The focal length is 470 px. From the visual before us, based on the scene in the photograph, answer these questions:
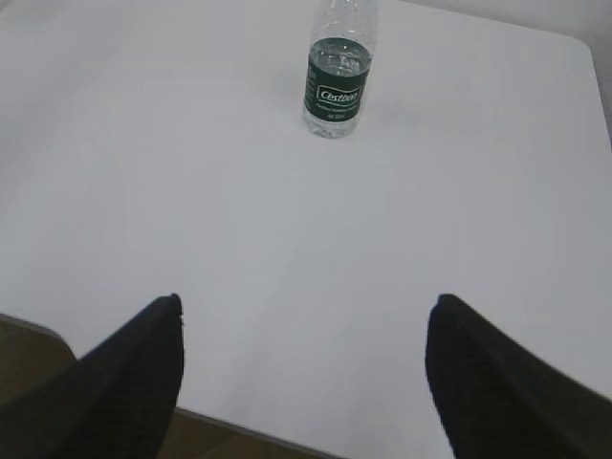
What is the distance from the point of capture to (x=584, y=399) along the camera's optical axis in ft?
0.247

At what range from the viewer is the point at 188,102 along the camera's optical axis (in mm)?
495

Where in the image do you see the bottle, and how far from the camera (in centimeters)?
[338,69], 42.1 centimeters

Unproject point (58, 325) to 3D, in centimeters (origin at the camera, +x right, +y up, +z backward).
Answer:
(-17.9, -8.1, -34.0)

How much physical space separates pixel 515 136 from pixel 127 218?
40.3cm

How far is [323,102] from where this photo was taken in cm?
45.0

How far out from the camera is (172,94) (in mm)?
500

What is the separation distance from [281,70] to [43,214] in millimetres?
292

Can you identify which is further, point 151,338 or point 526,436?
point 151,338

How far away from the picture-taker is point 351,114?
46.5 centimetres

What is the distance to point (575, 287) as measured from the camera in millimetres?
400

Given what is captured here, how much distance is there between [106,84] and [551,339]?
48.3 centimetres

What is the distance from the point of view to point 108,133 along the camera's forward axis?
0.458m

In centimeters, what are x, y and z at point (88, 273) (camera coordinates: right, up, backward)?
(-17.1, -4.7, -36.7)

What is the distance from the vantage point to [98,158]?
0.438 m

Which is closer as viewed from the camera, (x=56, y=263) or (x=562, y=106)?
(x=56, y=263)

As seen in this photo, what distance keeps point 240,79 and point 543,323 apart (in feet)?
1.258

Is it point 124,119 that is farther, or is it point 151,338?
point 124,119
